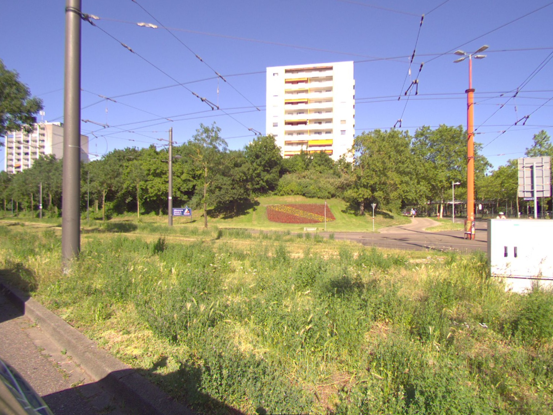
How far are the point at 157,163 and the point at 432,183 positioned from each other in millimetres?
55234

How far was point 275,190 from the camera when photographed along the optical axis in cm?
5424

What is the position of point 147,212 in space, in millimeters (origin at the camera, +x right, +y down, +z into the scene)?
(-22534, 883, 61136)

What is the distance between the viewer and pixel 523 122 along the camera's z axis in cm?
1443

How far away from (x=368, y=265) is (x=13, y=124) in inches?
636

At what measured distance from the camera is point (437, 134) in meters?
70.8

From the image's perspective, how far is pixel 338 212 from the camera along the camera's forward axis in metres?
48.3

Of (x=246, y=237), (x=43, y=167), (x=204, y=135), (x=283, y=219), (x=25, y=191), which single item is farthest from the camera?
(x=25, y=191)

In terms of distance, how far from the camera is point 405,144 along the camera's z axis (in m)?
72.5

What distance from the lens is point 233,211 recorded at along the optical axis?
50.1 metres

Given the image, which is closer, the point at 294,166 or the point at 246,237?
the point at 246,237

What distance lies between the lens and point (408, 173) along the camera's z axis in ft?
243

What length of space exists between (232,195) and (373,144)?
64.6 feet

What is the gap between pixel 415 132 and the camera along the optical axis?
75.4 metres

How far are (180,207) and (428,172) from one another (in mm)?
48908

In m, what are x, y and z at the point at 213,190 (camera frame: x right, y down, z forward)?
(-7.98, -2.06, 43.65)

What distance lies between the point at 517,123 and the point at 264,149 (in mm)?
40024

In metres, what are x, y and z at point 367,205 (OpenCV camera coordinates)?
(13.95, -0.23, 52.35)

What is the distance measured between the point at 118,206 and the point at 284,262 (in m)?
73.2

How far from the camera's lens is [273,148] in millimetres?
54374

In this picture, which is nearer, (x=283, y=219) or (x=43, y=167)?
(x=283, y=219)

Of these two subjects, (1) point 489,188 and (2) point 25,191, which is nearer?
(2) point 25,191

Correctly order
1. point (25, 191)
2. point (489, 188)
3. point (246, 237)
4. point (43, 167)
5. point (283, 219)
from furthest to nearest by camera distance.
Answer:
point (489, 188), point (25, 191), point (43, 167), point (283, 219), point (246, 237)
